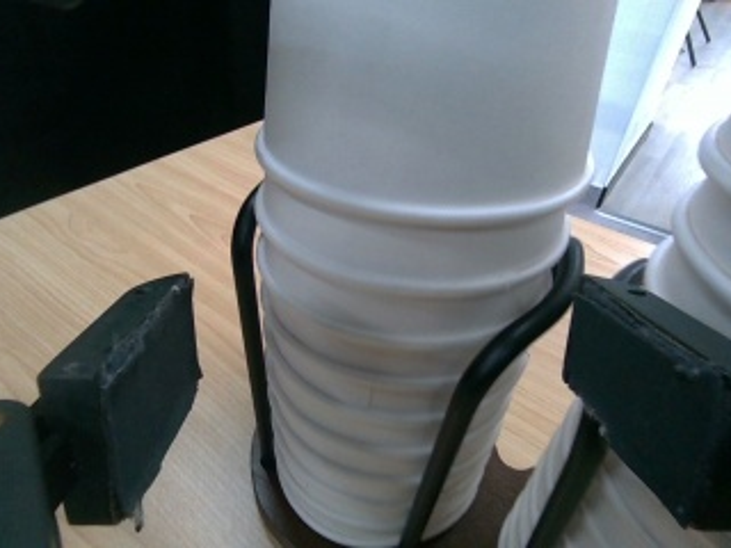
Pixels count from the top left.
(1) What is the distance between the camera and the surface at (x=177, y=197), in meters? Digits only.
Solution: 0.393
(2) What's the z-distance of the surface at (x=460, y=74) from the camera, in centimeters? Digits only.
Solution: 7.9
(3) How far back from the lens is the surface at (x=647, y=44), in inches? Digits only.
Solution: 57.6
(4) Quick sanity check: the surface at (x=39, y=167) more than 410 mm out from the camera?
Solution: yes
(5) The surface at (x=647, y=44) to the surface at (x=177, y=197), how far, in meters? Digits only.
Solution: 1.556
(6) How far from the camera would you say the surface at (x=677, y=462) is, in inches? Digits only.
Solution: 2.8
